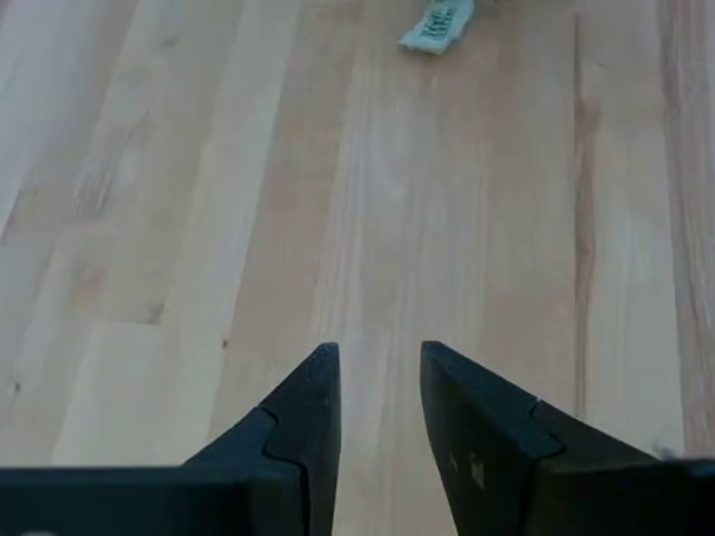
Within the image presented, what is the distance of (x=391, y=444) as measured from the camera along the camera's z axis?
0.24 metres

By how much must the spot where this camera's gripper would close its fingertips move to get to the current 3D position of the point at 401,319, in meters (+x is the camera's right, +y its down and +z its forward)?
(0.019, 0.008, 0.156)

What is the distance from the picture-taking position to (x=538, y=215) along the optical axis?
0.28m

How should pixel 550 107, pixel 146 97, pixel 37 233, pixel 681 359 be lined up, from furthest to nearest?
pixel 146 97 → pixel 37 233 → pixel 550 107 → pixel 681 359

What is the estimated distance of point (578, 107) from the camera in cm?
29.4

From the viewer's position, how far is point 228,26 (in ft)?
1.18

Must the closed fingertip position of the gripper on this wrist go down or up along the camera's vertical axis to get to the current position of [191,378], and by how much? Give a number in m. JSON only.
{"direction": "down", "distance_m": 0.043}

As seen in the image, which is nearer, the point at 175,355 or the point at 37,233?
the point at 175,355

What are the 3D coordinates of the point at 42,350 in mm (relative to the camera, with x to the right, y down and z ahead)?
(-197, 52, 289)

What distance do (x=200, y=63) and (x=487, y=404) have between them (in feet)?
1.16

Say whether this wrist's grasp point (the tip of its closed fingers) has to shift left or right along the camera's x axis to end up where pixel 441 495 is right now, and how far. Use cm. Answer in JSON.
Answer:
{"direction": "right", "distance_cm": 3.6}

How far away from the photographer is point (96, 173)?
1.086ft

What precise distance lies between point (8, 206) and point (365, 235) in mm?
263

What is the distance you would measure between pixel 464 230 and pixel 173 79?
0.24 meters

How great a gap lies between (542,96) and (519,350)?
15.9 cm

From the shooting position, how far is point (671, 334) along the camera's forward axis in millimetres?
244

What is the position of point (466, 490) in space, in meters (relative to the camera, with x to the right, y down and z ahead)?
(0.018, 0.037, 0.080)

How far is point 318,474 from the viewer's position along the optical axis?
68 millimetres

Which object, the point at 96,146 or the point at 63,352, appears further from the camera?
the point at 96,146

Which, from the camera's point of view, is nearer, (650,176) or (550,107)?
(650,176)

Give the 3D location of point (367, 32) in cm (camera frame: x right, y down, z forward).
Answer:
(0.6, -16.5, 33.9)

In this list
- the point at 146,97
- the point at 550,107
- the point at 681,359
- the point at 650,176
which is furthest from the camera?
the point at 146,97

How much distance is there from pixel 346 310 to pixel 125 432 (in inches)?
5.63

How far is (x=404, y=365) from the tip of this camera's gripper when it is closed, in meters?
0.15

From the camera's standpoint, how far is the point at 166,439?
10.24 inches

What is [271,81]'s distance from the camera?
33.6 centimetres

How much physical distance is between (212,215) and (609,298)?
0.767 feet
